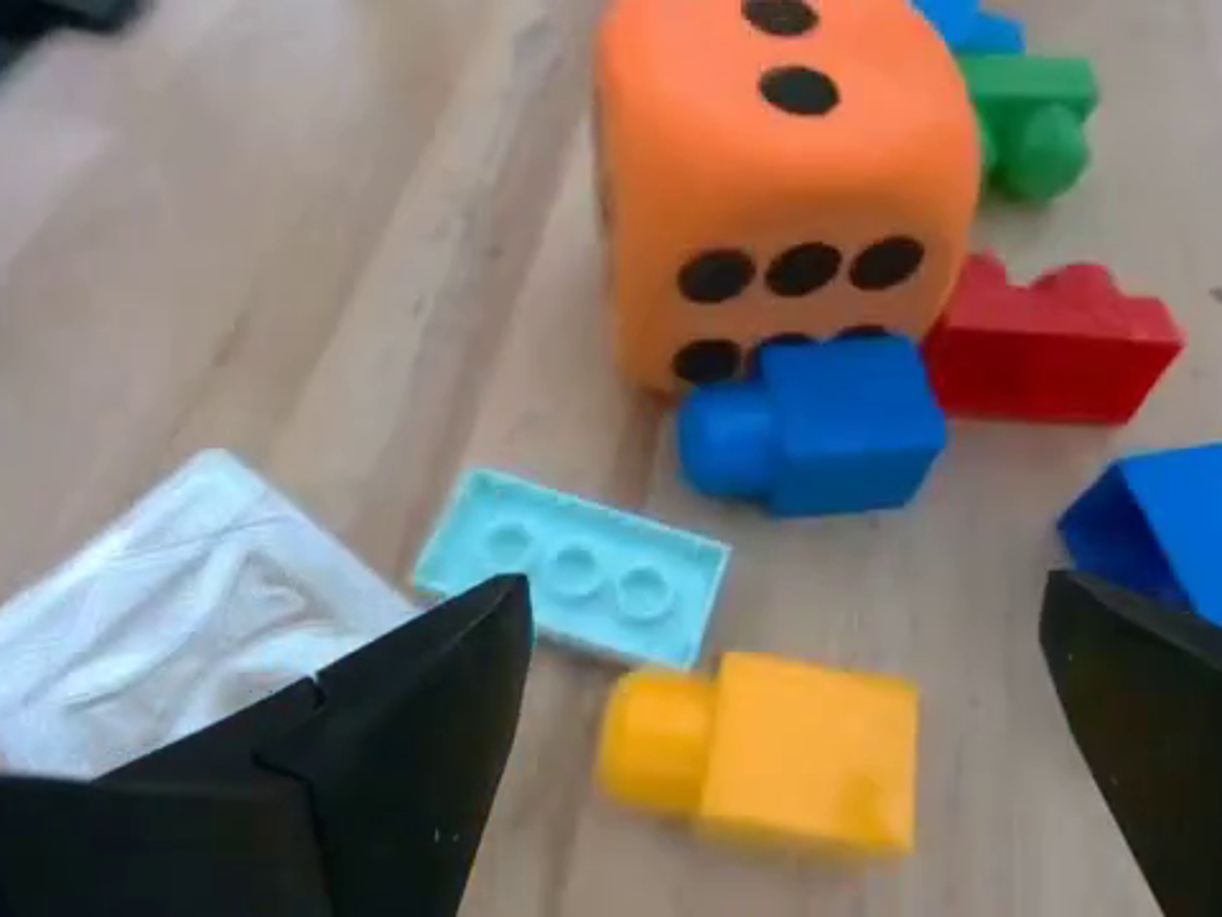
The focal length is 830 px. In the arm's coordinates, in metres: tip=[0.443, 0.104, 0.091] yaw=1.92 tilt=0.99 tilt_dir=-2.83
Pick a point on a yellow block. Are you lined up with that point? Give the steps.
Yellow block: at (762, 747)
Where the gripper would land if it went straight down: (745, 727)
Offset right in the picture ≈ 0.003 m
Offset up in the picture ≈ -0.003 m
Picture right, in the arm's axes = (cos(yaw), sin(yaw)) = (cos(1.92), sin(1.92)) = (-0.342, 0.940)
Picture up, in the arm's axes = (-sin(yaw), cos(yaw)) = (-0.940, -0.342)
Move = offset right · picture right + offset up · picture up = 0.003 · (-0.342, 0.940) + (-0.003) · (-0.940, -0.342) = (0.002, 0.004) m
Target = tip + move = (0.443, 0.104) + (0.002, 0.004) = (0.445, 0.108) m
Length of the move = √(0.002² + 0.004²) = 0.004 m
Lined up (within 0.02 m)? 0.004 < 0.02, so yes
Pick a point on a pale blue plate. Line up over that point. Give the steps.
Pale blue plate: at (574, 574)
Where the gripper would land if it went straight down: (745, 727)
Offset right in the picture ≈ -0.036 m
Offset up in the picture ≈ 0.039 m
Picture right, in the arm's axes = (cos(yaw), sin(yaw)) = (cos(1.92), sin(1.92)) = (-0.342, 0.940)
Picture up, in the arm's axes = (-sin(yaw), cos(yaw)) = (-0.940, -0.342)
Move = offset right · picture right + offset up · picture up = -0.036 · (-0.342, 0.940) + 0.039 · (-0.940, -0.342) = (-0.024, -0.047) m
Target = tip + move = (0.443, 0.104) + (-0.024, -0.047) = (0.419, 0.057) m
Length of the move = √((-0.024)² + (-0.047)²) = 0.053 m
Lined up already (within 0.02 m)? 0.053 ≥ 0.02, so no
